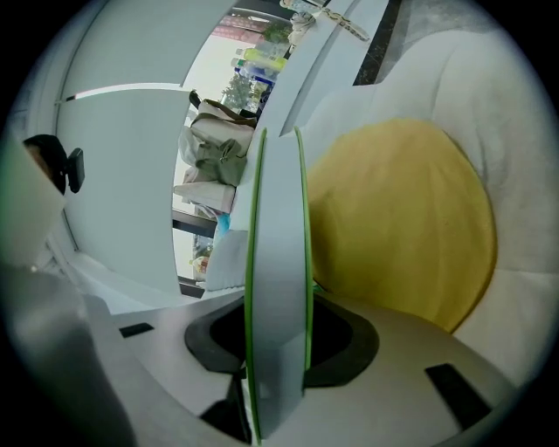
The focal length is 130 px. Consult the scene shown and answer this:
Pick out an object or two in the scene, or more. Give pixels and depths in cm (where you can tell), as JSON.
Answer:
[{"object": "book", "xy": [278, 289], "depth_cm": 7.1}, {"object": "cushion", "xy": [402, 228]}]

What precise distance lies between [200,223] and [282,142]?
0.97m

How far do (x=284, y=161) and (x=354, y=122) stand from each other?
196 mm

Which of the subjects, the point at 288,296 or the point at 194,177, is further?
the point at 194,177

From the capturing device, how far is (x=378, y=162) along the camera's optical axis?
0.396 feet

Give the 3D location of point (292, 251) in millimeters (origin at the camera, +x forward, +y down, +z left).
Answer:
(78, 17, -6)

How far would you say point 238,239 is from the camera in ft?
1.51

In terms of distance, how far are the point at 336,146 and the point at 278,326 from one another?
262 millimetres

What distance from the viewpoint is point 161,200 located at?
656mm

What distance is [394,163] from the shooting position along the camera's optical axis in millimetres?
104

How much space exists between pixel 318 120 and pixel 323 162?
0.14 meters

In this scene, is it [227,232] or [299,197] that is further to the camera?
[227,232]

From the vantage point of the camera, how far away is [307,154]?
0.29 m

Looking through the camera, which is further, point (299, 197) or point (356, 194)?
point (356, 194)

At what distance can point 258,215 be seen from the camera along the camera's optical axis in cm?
8.4

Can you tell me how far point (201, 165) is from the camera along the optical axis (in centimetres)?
42.3

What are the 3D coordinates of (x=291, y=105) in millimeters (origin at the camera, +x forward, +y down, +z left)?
(406, -456, -37)

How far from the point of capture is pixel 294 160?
9.7cm
